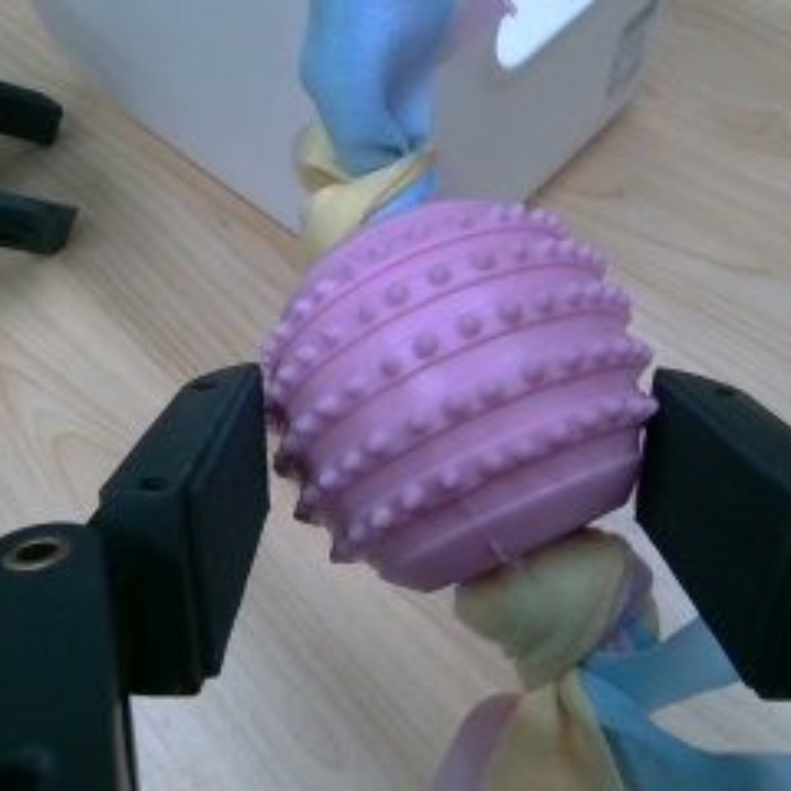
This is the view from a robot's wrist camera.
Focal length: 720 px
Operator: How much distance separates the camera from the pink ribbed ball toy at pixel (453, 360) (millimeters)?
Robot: About 86 mm.
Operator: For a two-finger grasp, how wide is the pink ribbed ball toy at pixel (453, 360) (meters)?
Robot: About 0.05 m.
